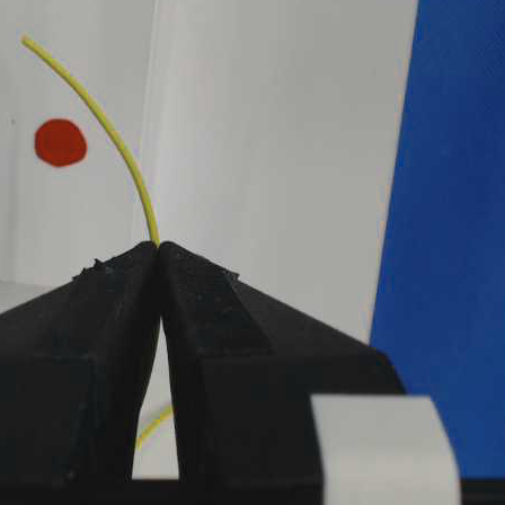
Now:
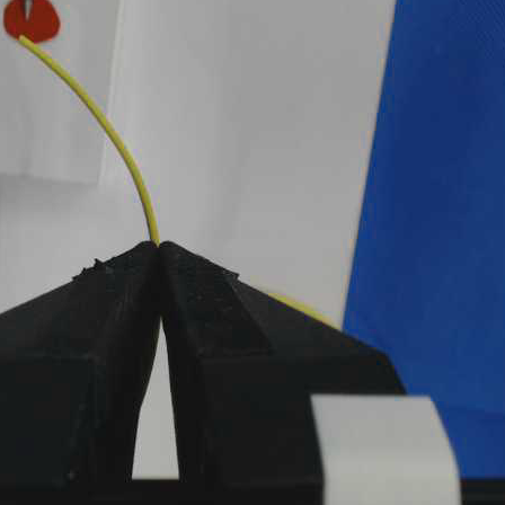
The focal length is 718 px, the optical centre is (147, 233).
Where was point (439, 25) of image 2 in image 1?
[447, 129]
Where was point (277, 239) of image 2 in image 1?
hidden
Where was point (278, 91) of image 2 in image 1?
[295, 196]
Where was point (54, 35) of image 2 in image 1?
[82, 158]
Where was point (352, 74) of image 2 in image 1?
[365, 179]
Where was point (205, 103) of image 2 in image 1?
[225, 208]
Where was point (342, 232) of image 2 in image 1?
[357, 325]
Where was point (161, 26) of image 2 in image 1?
[182, 138]
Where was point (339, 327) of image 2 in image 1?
hidden
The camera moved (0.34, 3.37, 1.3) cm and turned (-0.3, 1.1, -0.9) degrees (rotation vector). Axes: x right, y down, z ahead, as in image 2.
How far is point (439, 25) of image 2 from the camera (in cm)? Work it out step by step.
In image 1: (447, 129)
Lens distortion: small
Corrected for the turn = (447, 129) rotated by (0.3, -1.1, 0.9) degrees = (433, 131)
Disparity in y = 131 - 25 = 106 px
Pixels from centre = 131 - 233 = -102 px
Depth = (focal length * move down - pixels from centre * move ahead) / disparity = (718 * 3.37 - (-102) * 1.3) / 106 = (2419.66 - (-132.6)) / 106 = 2552.26 / 106 = 24.1 cm
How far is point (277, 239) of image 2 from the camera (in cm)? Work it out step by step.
In image 1: hidden, so can't triangulate
Depth by eye ≈ 25.0 cm
